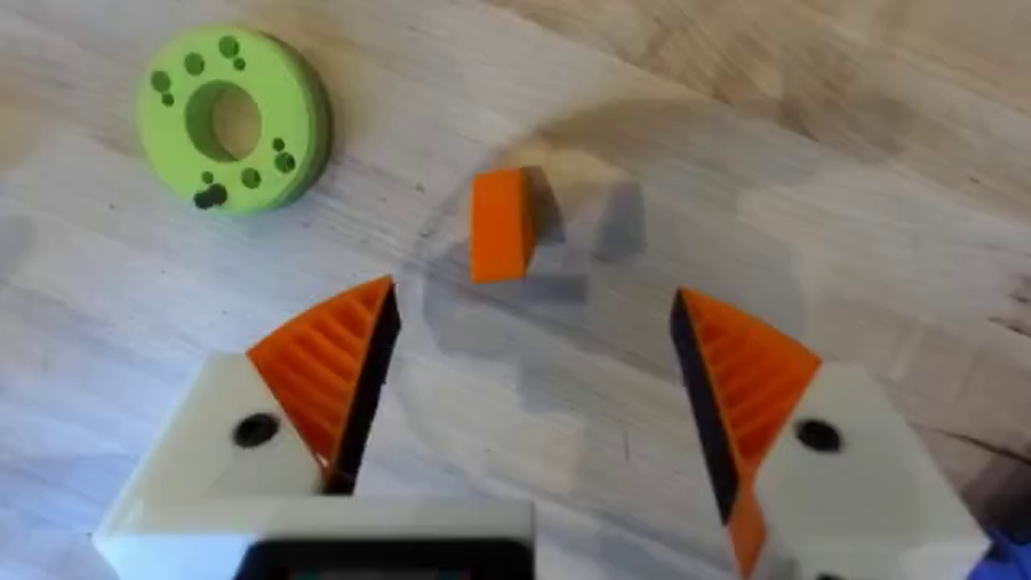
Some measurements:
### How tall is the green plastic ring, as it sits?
roughly 0.025 m

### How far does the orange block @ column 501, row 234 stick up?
roughly 0.087 m

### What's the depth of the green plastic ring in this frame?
roughly 0.278 m

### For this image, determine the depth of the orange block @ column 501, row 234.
roughly 0.226 m

